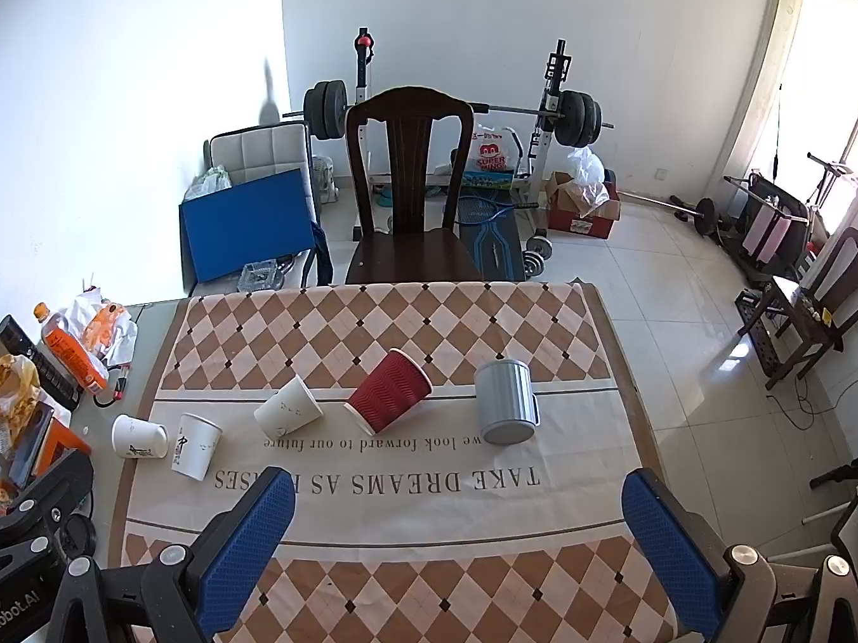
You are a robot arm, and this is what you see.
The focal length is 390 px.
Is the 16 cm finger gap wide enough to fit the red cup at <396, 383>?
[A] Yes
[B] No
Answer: [A] Yes
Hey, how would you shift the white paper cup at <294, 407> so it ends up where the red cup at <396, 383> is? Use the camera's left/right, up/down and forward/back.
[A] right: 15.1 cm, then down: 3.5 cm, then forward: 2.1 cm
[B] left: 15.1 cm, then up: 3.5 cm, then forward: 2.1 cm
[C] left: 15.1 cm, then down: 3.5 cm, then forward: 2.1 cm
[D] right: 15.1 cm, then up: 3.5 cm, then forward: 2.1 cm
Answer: [D] right: 15.1 cm, then up: 3.5 cm, then forward: 2.1 cm
